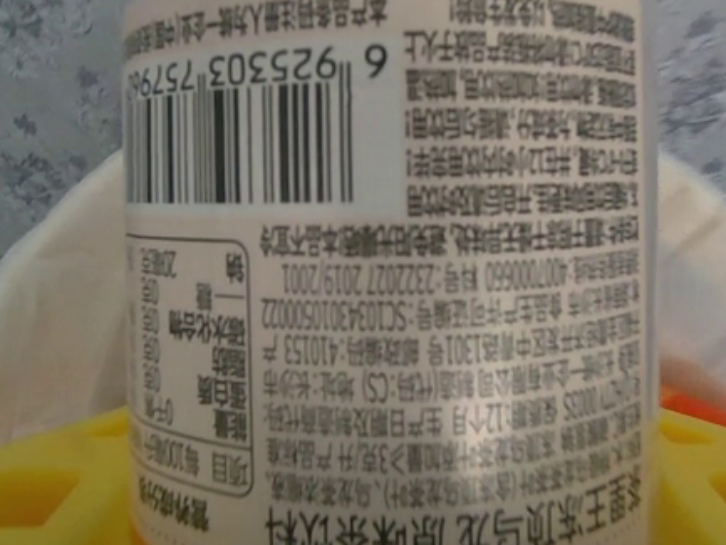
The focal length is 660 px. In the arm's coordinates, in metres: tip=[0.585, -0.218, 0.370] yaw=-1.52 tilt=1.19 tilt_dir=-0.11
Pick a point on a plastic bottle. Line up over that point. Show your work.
Plastic bottle: at (386, 207)
Where the gripper would land: (396, 438)
Gap right in the image ~ -0.019 m
Gap up in the image ~ -0.001 m
Image right, in the arm's axes = (cos(yaw), sin(yaw)) = (cos(-1.52), sin(-1.52)) = (0.051, -0.999)
Image up, in the arm's axes = (-sin(yaw), cos(yaw)) = (0.999, 0.051)
Move = gap right * image right + gap up * image up = -0.019 * (0.051, -0.999) + (-0.001) * (0.999, 0.051) = (-0.002, 0.019) m
New position = tip + move = (0.585, -0.218) + (-0.002, 0.019) = (0.583, -0.199) m
Length of the move = sqrt((-0.002)**2 + 0.019**2) = 0.019 m
Lined up already (within 0.02 m)? 0.019 < 0.02, so yes
